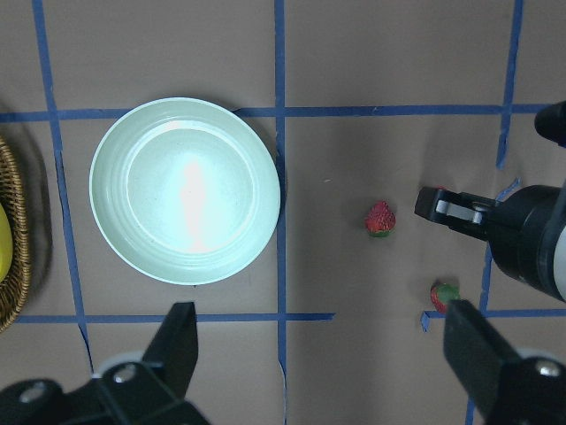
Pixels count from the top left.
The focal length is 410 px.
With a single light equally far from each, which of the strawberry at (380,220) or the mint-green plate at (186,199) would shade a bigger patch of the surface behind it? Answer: the mint-green plate
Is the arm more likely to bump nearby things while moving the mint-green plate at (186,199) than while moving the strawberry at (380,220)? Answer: yes
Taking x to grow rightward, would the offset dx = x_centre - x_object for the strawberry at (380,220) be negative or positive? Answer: negative
